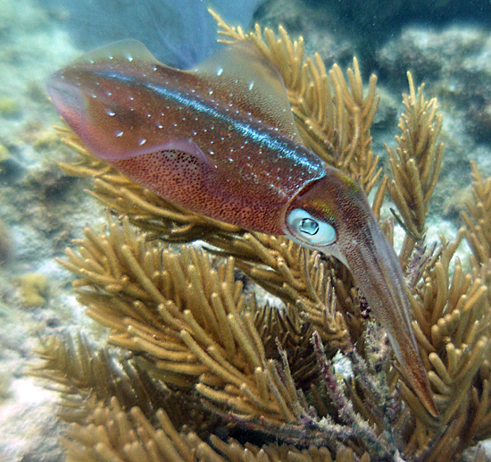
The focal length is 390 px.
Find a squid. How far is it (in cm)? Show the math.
Position in the image: (235, 163)
Edge pixels: (90, 54), (436, 407)
Apparent size = √((436 - 90)² + (407 - 54)²) = 494 px
True size ≈ 19.0 cm
Depth = focal length · true size / apparent size = 390 · 19.0 / 494 = 15.0 cm
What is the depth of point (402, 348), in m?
0.14
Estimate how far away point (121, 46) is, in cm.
18.3
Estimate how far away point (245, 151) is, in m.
0.14
